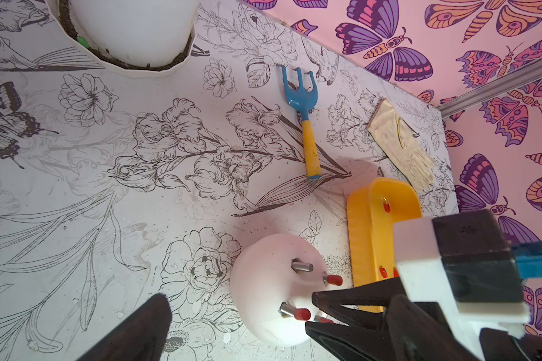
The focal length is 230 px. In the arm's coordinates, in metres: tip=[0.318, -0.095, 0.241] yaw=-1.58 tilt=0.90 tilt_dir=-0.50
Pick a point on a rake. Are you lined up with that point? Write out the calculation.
Rake: pixel (303, 122)
Where the gripper would land if lowered straight down: (188, 272)
Gap right in the image: about 0.173 m
Gap up in the image: about 0.240 m
Image right, in the arm's axes = (cos(yaw), sin(yaw)) = (cos(-1.58), sin(-1.58)) = (-0.009, -1.000)
Image up, in the arm's axes = (-sin(yaw), cos(yaw)) = (1.000, -0.009)
Move = gap right * image right + gap up * image up = 0.173 * (-0.009, -1.000) + 0.240 * (1.000, -0.009) = (0.238, -0.175) m
New position = tip + move = (0.318, -0.095) + (0.238, -0.175) = (0.556, -0.270) m
Distance to move = sqrt(0.238^2 + (-0.175)^2) = 0.295 m
Lined up (within 0.02 m)? 0.295 >= 0.02, so no
